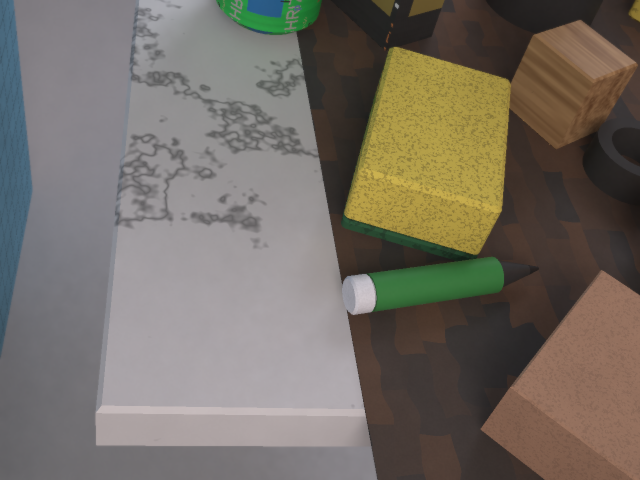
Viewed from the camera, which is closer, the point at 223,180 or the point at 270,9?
the point at 223,180

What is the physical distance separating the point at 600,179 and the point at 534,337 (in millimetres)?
116

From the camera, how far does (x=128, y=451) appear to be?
4.131 ft

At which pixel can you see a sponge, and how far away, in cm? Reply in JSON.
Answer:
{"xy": [431, 157], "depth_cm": 35.6}

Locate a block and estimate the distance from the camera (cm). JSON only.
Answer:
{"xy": [569, 82], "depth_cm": 41.5}

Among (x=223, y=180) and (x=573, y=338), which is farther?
(x=223, y=180)

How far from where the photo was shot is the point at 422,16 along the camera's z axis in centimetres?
46.6

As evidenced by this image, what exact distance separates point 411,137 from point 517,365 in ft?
0.359

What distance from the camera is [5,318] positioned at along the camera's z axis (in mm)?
1346

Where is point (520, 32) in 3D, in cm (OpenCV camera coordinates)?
(12.7, -13.1, 51.1)

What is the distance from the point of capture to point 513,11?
0.511 metres

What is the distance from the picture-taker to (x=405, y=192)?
34.5 cm

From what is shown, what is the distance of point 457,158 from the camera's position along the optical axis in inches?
14.13

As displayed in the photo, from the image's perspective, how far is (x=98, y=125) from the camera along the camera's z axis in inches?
67.70

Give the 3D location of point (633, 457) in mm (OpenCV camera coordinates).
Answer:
(108, 75, 279)

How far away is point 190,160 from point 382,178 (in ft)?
0.315

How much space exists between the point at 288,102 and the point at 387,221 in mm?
101

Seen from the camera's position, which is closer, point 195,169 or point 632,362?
point 632,362

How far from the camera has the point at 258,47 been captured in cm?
44.9
